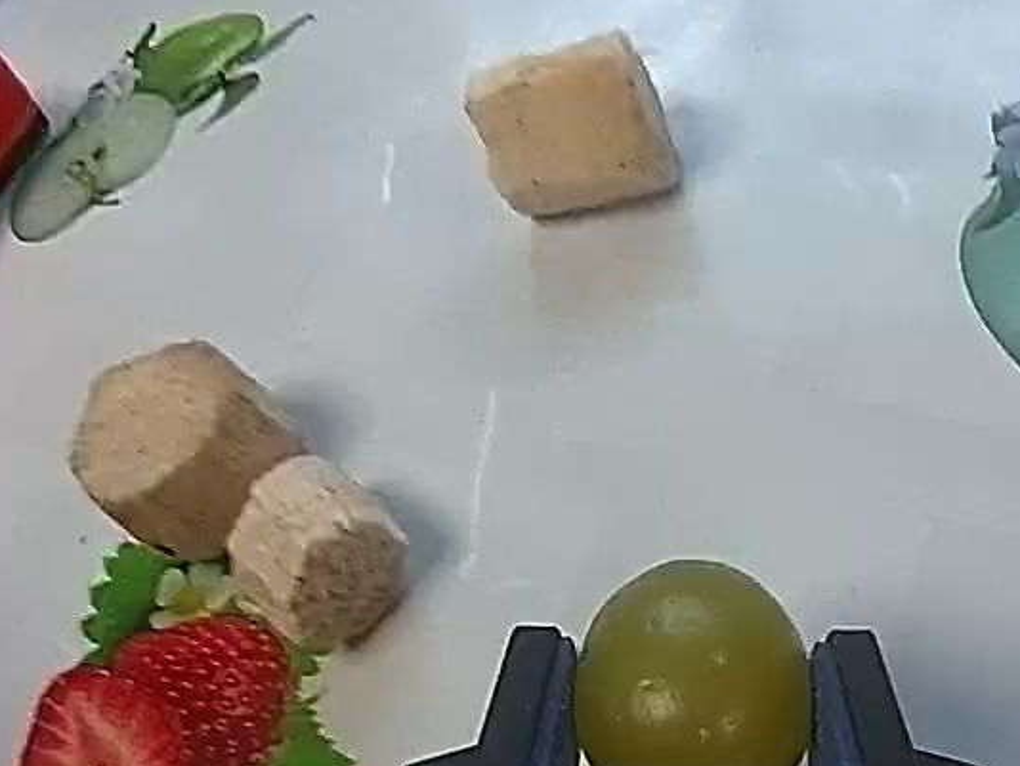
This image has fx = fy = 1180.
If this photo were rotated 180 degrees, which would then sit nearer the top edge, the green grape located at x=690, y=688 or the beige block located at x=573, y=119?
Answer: the green grape
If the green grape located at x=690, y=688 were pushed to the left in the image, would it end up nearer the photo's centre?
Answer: yes
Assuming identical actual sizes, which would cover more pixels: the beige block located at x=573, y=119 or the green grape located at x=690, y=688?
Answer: the green grape
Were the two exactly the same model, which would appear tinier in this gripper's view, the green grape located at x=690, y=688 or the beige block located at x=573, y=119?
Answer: the beige block
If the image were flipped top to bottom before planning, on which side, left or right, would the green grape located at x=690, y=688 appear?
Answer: right
